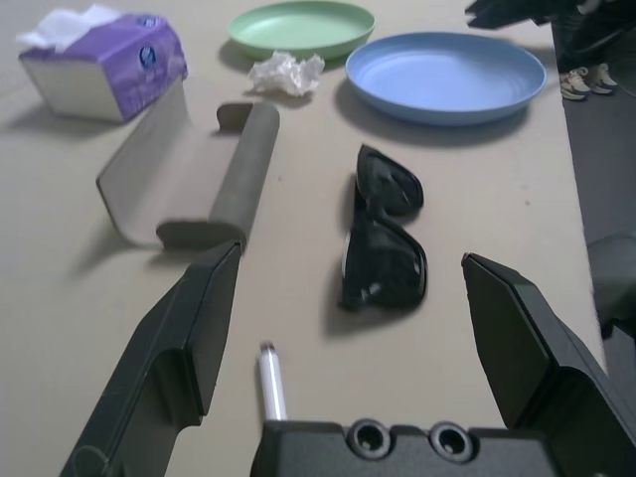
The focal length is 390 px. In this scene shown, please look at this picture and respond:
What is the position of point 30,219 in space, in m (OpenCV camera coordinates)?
(-0.216, -0.016, 0.294)

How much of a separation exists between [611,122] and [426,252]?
83.40 inches

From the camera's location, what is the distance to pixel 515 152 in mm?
332

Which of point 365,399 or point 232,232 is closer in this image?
point 365,399

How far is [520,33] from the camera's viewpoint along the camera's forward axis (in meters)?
0.524

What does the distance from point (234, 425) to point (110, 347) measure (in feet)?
0.282

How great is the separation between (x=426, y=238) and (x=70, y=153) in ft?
1.058

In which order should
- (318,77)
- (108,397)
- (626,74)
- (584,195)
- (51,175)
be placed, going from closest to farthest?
(108,397), (51,175), (318,77), (584,195), (626,74)

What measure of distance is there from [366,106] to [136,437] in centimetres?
38.0

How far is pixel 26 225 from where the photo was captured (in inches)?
11.40

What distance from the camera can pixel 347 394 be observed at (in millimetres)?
192

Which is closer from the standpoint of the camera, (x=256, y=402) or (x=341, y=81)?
(x=256, y=402)

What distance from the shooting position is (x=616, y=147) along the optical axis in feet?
5.511

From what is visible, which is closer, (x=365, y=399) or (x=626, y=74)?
(x=365, y=399)

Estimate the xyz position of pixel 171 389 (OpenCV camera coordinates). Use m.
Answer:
(-0.030, 0.031, 0.081)

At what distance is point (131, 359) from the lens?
7.4 centimetres

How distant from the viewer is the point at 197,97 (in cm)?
42.4

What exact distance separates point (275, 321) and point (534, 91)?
33.3cm

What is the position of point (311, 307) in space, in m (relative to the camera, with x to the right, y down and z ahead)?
(-0.003, 0.039, 0.229)

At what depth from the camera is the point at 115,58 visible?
35.7 centimetres

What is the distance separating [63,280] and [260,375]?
0.150 m

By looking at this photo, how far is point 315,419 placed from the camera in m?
0.188

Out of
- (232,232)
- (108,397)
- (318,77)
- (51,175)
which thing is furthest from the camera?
(318,77)
